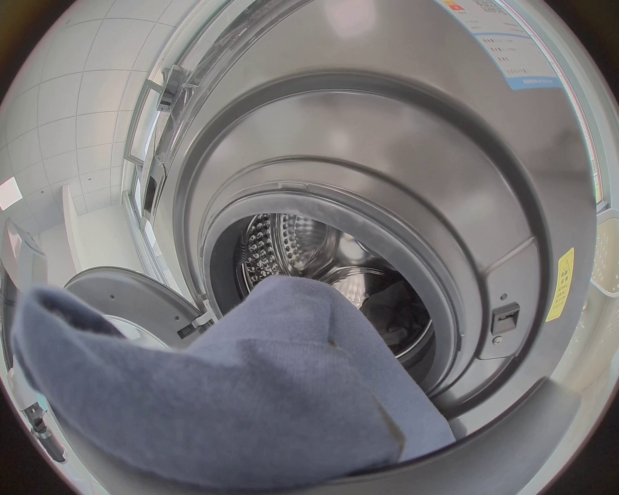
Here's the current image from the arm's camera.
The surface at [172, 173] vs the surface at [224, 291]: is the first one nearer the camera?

Yes

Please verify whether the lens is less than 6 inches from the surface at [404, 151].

Yes

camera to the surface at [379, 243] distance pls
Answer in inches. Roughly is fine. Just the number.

4

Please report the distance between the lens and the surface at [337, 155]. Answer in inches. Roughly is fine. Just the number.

4

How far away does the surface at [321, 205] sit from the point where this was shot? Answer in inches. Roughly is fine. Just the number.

4

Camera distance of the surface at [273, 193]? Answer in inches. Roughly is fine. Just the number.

5

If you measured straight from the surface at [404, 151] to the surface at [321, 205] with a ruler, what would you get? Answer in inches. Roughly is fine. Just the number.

2

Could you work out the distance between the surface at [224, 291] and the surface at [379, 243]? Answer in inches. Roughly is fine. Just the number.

9

